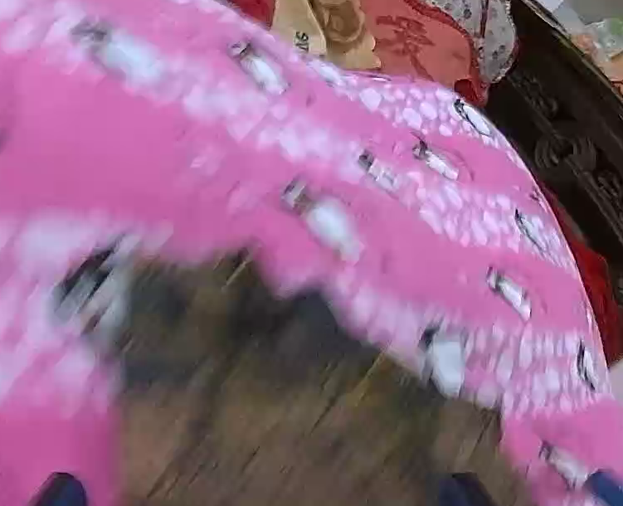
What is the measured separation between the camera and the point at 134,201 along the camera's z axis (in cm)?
18.3

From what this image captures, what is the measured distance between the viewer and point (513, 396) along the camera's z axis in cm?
30.9

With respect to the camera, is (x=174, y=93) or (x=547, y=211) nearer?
(x=174, y=93)

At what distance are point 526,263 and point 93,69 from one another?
348 mm

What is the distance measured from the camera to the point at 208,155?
0.220m

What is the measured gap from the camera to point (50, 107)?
17.3 centimetres

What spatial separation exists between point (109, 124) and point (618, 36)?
166.6 centimetres

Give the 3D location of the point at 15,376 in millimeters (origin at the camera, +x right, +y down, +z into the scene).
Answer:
(-85, 33, 126)

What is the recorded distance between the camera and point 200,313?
0.177 meters

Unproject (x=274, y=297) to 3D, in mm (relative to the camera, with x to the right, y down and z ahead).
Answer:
(-14, 17, 201)

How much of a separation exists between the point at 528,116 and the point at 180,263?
1.204m

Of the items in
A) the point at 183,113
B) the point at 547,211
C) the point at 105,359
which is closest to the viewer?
the point at 105,359

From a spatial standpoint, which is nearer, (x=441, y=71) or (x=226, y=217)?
(x=226, y=217)

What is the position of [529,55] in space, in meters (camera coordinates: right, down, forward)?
(0.560, -0.522, 1.163)

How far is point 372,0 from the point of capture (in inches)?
30.39

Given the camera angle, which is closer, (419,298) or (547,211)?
(419,298)

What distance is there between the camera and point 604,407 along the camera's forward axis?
371 millimetres

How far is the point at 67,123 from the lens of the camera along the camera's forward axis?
6.94 inches

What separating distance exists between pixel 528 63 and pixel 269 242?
3.981ft

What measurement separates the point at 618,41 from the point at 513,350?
1.478 m

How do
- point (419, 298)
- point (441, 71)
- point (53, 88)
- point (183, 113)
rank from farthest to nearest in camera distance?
point (441, 71)
point (419, 298)
point (183, 113)
point (53, 88)

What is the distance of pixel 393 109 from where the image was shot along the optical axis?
46.3 cm

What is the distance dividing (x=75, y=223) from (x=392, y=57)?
711mm
